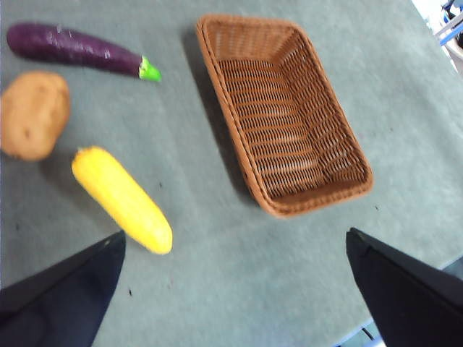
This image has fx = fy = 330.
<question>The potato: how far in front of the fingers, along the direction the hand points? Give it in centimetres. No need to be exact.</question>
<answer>21</answer>
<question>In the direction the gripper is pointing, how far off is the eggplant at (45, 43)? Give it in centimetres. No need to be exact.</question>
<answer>28</answer>
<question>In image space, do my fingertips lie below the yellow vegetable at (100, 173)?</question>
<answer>Yes.</answer>
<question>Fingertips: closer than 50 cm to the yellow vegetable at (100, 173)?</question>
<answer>Yes.</answer>
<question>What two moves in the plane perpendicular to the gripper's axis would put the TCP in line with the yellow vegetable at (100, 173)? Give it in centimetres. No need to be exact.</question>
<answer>left by 14; down by 4</answer>
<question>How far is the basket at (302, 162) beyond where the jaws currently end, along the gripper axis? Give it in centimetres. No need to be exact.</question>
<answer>35</answer>
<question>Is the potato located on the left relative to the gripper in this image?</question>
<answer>Yes.</answer>
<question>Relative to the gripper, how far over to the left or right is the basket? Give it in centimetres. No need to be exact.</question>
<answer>right by 10</answer>
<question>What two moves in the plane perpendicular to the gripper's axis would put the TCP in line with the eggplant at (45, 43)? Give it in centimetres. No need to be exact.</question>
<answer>left by 21; up by 8</answer>
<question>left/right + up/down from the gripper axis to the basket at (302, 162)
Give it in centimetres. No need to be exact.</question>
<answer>right by 10; down by 8</answer>
